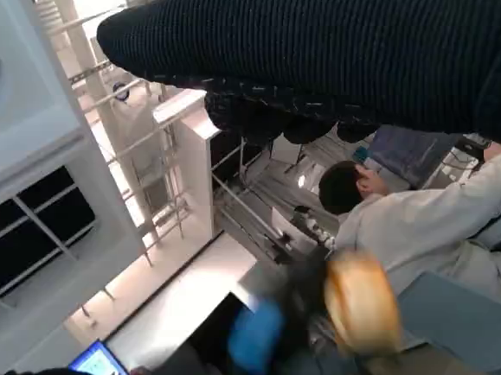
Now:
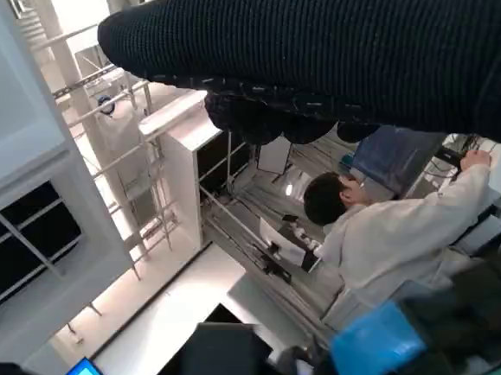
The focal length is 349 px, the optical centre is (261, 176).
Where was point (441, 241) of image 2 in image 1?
[463, 232]
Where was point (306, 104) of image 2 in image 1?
on the gripper
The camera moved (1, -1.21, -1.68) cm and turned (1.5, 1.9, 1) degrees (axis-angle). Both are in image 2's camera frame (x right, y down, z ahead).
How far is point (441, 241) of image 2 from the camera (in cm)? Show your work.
Match in image 1: (463, 232)
Lens distortion: small
Corrected for the turn = (463, 232) rotated by (-1.5, -1.9, -1) degrees = (450, 237)
Shift in x = 450 - 441 = 9 px, too small to triangulate
Depth ≈ 90.7 cm
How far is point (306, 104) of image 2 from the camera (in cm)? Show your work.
Match in image 1: it moves with the camera, so can't triangulate
Depth ≈ 7.0 cm
